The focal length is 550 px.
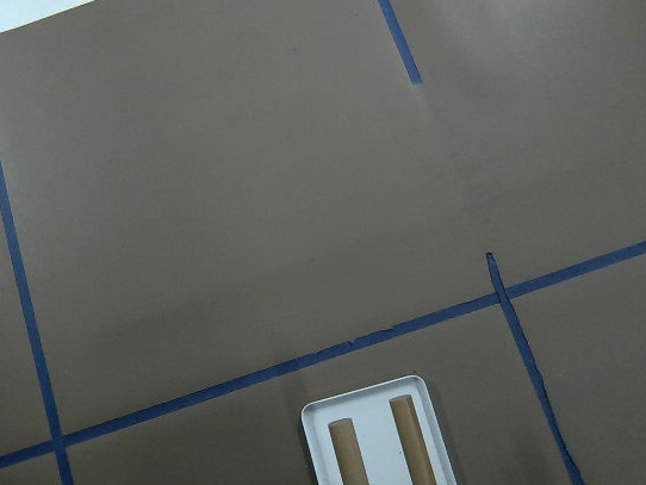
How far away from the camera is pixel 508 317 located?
47.6cm

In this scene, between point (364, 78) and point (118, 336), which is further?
point (364, 78)

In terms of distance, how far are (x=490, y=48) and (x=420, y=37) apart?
6.5 centimetres

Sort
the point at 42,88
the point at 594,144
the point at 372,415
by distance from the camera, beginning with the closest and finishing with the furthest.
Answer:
1. the point at 372,415
2. the point at 594,144
3. the point at 42,88

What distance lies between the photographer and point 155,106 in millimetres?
524

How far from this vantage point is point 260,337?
0.481 m

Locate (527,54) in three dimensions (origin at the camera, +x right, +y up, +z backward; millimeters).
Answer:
(188, 174, -517)

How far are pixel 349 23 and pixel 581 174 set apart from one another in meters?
0.253

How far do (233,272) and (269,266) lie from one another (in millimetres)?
34

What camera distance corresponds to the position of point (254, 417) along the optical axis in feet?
1.540

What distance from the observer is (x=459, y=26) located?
20.65 inches

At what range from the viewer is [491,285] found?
0.481 metres

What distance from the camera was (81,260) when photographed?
1.640ft

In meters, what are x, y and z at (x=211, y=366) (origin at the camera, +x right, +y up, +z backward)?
(-0.097, -0.108, -0.479)

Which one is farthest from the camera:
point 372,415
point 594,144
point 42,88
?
point 42,88

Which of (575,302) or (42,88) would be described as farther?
(42,88)

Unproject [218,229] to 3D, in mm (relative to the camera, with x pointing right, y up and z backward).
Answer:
(-95, 12, -500)

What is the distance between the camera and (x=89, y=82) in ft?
1.742

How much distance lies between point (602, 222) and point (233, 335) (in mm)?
334

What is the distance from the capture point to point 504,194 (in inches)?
19.47

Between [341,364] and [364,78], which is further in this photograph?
[364,78]

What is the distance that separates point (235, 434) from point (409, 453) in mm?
145

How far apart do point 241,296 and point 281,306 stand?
37 millimetres
